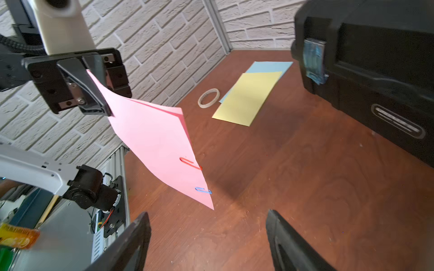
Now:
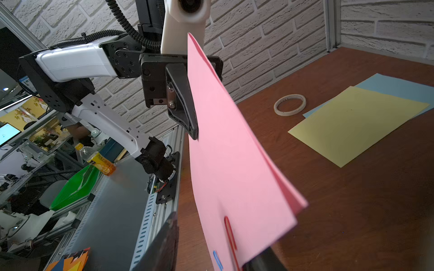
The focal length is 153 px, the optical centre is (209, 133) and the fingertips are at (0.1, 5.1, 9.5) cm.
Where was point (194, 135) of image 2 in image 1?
[107, 111]
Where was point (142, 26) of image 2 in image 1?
[19, 27]
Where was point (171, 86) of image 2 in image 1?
[71, 81]
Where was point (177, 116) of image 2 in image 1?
[90, 107]
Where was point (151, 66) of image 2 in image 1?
[39, 66]
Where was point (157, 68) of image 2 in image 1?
[48, 67]
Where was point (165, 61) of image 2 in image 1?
[54, 59]
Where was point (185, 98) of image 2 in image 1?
[87, 84]
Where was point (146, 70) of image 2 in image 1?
[35, 72]
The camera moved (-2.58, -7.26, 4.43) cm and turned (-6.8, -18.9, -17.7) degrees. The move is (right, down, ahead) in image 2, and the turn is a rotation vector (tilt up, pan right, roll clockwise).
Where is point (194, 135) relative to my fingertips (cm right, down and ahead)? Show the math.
Same point in image 1: (107, 111)
Lens distortion: small
Corrected for the turn = (107, 111) rotated by (6.8, 18.9, 17.7) degrees = (178, 77)
Shift in y = 77 - 135 = -58 px
Pixels from centre = 77 - 133 = -56 px
Depth = (focal length * move down - pixels from centre * move ahead) / shift = (153 * (-7.26) - (-56) * 4.43) / (-58) = (-1110.78 - (-248.08)) / (-58) = -862.7 / (-58) = 14.9 cm
Right of the camera = (x - centre x) * depth / focal length = (194 - 209) * 14.9 / 153 = -1.5 cm
Down from the camera = (y - centre y) * depth / focal length = (135 - 133) * 14.9 / 153 = 0.2 cm
From the fingertips = (right, down, depth) - fingertips = (-1.5, 0.2, 14.9) - (0.1, 5.1, 9.5) = (-1.6, -4.9, 5.4) cm
Would closing now pinch that exact spot? no
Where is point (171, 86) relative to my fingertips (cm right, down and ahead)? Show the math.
Same point in image 1: (71, 81)
Lens distortion: small
Corrected for the turn = (71, 81) rotated by (6.8, 18.9, 17.7) degrees = (159, 44)
Shift in y = 44 - 86 = -42 px
Pixels from centre = 44 - 133 = -89 px
Depth = (focal length * move down - pixels from centre * move ahead) / shift = (153 * (-7.26) - (-89) * 4.43) / (-42) = (-1110.78 - (-394.27)) / (-42) = -716.51 / (-42) = 17.1 cm
Right of the camera ~ -4.3 cm
Down from the camera ~ -4.8 cm
From the fingertips = (right, down, depth) - fingertips = (-4.3, -4.8, 17.1) - (0.1, 5.1, 9.5) = (-4.4, -9.9, 7.6) cm
Would closing now pinch that exact spot? no
